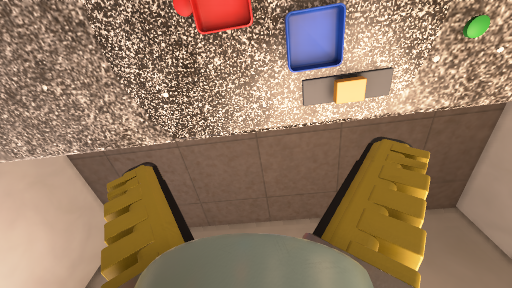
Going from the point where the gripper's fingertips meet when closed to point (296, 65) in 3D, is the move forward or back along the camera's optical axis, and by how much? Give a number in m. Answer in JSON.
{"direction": "forward", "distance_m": 0.249}

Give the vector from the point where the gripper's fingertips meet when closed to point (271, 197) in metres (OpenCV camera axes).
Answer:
(0.133, 0.453, 1.663)

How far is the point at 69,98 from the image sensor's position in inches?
16.33

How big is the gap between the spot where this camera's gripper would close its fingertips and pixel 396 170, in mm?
65

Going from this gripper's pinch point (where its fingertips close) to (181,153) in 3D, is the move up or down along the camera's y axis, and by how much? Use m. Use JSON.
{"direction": "down", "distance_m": 0.057}

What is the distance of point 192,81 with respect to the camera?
39.0 cm

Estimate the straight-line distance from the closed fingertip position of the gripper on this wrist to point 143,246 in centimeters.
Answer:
6.7

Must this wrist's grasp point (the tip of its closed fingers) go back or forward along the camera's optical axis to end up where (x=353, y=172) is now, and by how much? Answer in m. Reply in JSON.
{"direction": "back", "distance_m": 0.033}

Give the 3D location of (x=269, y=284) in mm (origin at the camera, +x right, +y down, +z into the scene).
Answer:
(2, 24, 35)

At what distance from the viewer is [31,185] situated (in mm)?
1365

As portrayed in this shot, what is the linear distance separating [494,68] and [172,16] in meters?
0.57

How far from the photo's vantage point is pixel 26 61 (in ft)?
1.25

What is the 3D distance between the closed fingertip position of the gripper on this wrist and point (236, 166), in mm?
1517

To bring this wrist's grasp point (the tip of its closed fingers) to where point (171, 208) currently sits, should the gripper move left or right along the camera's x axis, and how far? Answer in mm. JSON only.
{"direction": "left", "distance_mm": 37}

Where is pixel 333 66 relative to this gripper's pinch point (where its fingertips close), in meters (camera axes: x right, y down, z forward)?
(0.129, -0.148, 0.227)

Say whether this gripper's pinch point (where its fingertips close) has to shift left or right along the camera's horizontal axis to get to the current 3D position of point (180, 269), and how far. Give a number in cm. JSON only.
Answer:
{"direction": "left", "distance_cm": 1.8}

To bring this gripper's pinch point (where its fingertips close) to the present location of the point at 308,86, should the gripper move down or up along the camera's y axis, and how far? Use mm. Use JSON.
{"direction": "up", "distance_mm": 123}

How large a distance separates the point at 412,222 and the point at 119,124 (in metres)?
0.52

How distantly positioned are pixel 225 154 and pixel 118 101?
45.65 inches

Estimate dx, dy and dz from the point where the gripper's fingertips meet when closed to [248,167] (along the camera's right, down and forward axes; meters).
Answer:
(-0.062, 0.171, 1.502)
